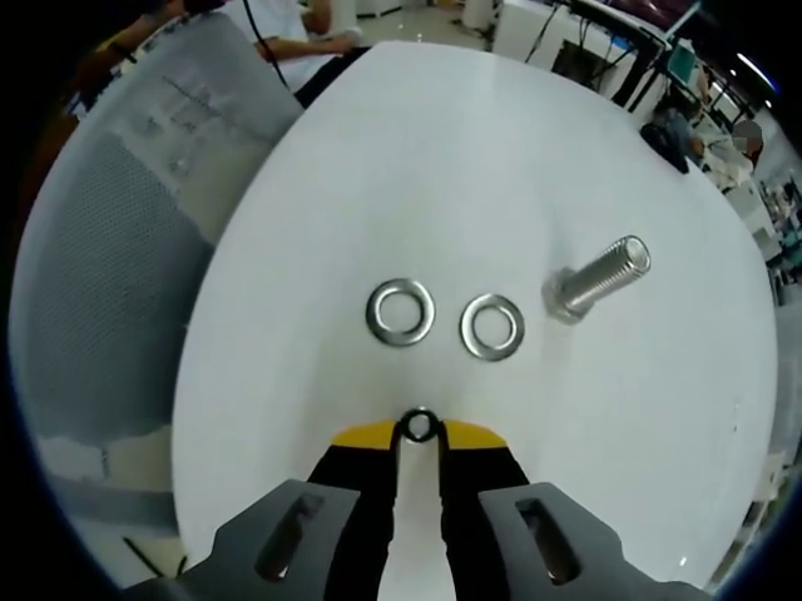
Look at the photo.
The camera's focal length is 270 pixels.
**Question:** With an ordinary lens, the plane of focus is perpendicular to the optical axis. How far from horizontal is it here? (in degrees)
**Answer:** 17

